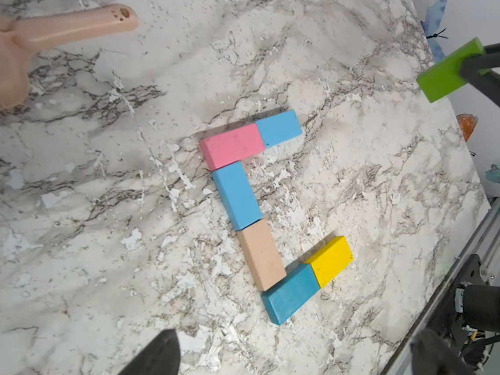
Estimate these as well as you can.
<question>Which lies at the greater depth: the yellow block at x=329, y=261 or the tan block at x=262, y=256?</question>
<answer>yellow block</answer>
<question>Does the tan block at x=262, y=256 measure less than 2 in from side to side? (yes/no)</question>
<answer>Yes</answer>
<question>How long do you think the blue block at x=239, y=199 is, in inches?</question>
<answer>2.3</answer>
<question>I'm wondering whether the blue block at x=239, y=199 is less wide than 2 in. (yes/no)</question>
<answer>Yes</answer>
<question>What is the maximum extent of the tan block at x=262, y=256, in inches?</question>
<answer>2.4</answer>
